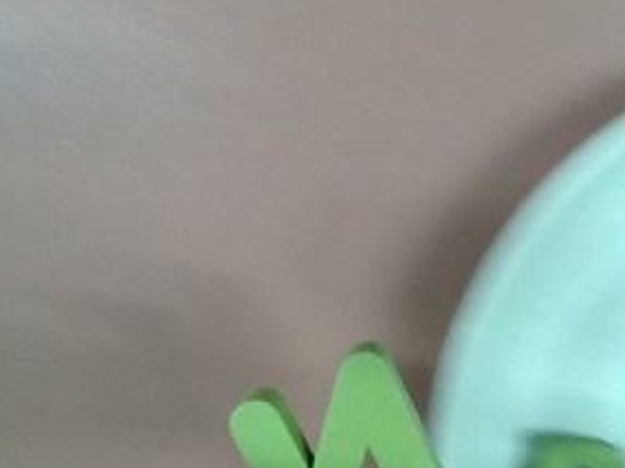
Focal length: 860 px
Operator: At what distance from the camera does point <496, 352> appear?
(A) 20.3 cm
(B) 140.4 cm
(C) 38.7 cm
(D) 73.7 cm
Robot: (A)
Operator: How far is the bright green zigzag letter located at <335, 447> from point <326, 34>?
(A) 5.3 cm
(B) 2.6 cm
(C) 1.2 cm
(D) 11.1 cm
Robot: (D)
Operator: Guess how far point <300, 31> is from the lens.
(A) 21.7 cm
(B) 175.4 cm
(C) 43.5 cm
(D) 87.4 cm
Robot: (A)
